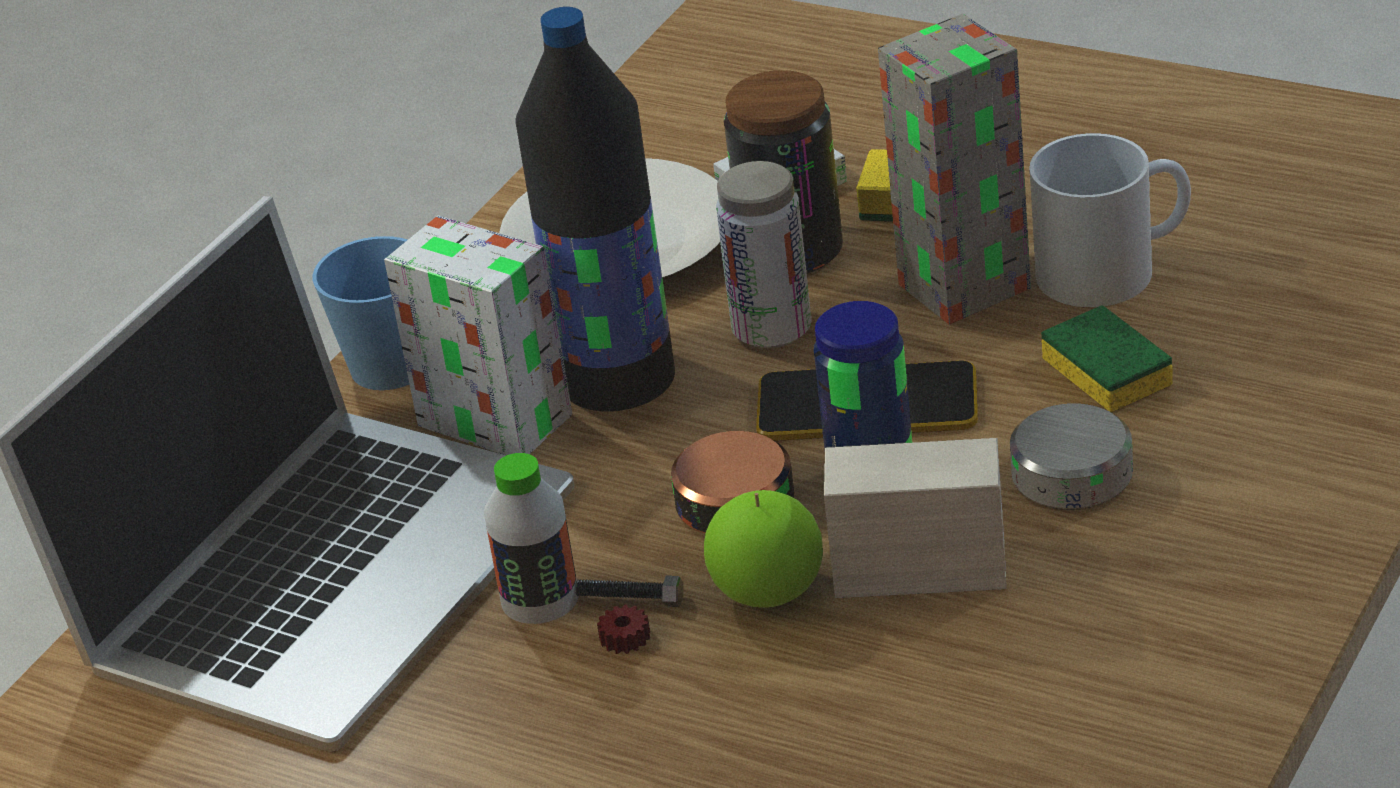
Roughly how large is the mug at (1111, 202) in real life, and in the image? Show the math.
Real size ≈ 13.0 cm
Opposite edges: (1107, 134), (1117, 303)
Size in pixels = √((1117 - 1107)² + (303 - 134)²) = 169 px
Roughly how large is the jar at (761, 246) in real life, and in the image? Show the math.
Real size ≈ 14.2 cm
Opposite edges: (752, 162), (773, 347)
Size in pixels = √((773 - 752)² + (347 - 162)²) = 186 px
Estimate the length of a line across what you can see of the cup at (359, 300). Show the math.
Real size ≈ 11.2 cm
Opposite edges: (359, 239), (361, 385)
Size in pixels = √((361 - 359)² + (385 - 239)²) = 146 px
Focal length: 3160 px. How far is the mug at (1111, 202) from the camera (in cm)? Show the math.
Depth = focal length × real size / size in pixels = 3160 × 13.0 / 169 = 243.1 cm
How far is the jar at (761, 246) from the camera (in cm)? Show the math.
Depth = focal length × real size / size in pixels = 3160 × 14.2 / 186 = 241.2 cm
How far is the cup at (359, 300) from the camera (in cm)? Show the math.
Depth = focal length × real size / size in pixels = 3160 × 11.2 / 146 = 242.4 cm
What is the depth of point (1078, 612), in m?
2.112
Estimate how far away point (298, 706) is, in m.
2.104
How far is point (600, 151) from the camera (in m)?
2.224
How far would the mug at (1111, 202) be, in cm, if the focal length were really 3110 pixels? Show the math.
Depth = focal length × real size / size in pixels = 3110 × 13.0 / 169 = 239.2 cm
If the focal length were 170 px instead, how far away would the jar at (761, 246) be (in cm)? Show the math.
Depth = focal length × real size / size in pixels = 170 × 14.2 / 186 = 13.0 cm
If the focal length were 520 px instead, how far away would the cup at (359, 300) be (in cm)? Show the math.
Depth = focal length × real size / size in pixels = 520 × 11.2 / 146 = 39.9 cm
